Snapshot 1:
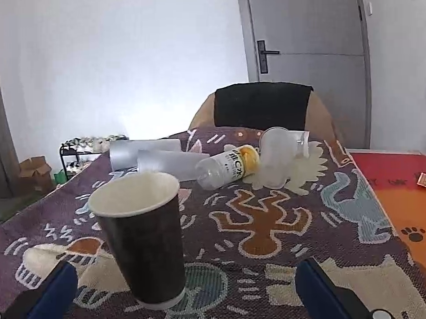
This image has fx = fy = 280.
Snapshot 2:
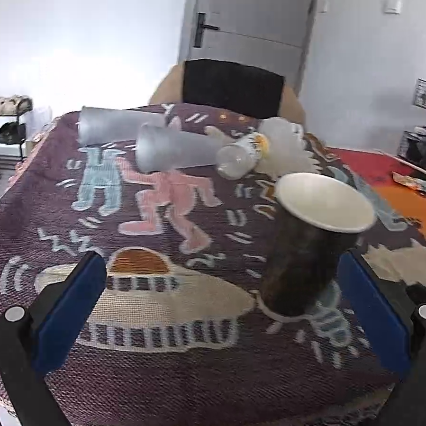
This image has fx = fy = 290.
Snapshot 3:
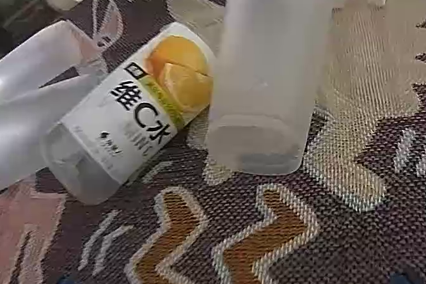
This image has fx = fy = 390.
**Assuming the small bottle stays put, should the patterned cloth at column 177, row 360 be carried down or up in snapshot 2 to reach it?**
up

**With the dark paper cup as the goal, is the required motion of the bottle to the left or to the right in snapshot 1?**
left

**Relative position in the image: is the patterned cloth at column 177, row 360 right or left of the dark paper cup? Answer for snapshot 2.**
left

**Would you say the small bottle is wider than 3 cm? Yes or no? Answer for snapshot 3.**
yes

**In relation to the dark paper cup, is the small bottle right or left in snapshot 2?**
left

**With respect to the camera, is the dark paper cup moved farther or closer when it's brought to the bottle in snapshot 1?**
farther

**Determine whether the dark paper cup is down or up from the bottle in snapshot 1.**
down

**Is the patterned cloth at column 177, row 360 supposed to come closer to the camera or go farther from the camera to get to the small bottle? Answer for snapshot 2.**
farther

